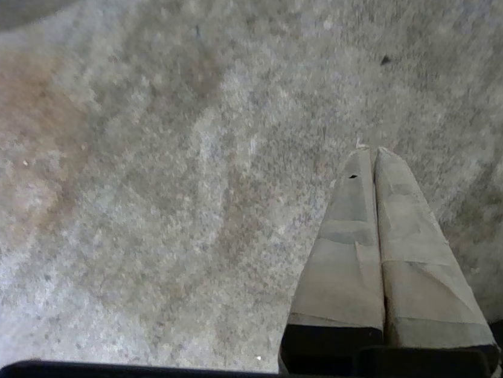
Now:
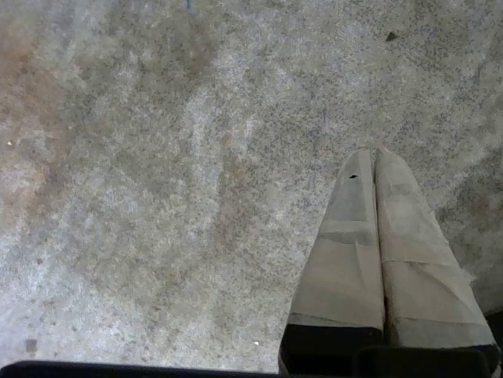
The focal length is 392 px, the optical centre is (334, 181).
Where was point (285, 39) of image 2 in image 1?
[288, 63]
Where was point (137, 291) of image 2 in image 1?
[142, 306]
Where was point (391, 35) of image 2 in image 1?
[385, 59]
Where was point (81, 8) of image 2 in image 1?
[99, 38]
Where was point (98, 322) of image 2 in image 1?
[102, 339]
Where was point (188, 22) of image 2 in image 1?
[197, 49]
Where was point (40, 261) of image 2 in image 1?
[48, 278]
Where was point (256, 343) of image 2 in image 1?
[258, 358]
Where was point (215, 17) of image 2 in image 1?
[222, 45]
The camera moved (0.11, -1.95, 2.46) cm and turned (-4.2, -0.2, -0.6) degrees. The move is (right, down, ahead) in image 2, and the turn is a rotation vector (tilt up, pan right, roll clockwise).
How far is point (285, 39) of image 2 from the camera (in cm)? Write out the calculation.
Match in image 1: (288, 63)
Lens distortion: small
Without the rotation = (288, 63) rotated by (4.2, 0.2, 0.6) degrees = (290, 30)
Parallax in y = 30 − 39 = -9 px, too small to triangulate
Estimated depth ≈ 48.2 cm
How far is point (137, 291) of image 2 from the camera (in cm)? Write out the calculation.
Match in image 1: (142, 306)
Lens distortion: small
Without the rotation = (142, 306) rotated by (4.2, 0.2, 0.6) degrees = (146, 273)
Parallax in y = 273 − 291 = -18 px
Pixels from centre = 273 − 181 = 92 px
Depth = (focal length × move down − pixels from centre × move ahead) / parallax = (392 × (-1.95) − 92 × 2.46) / (-18) = (-764.4 − 226.32) / (-18) = -990.72 / (-18) = 55.0 cm
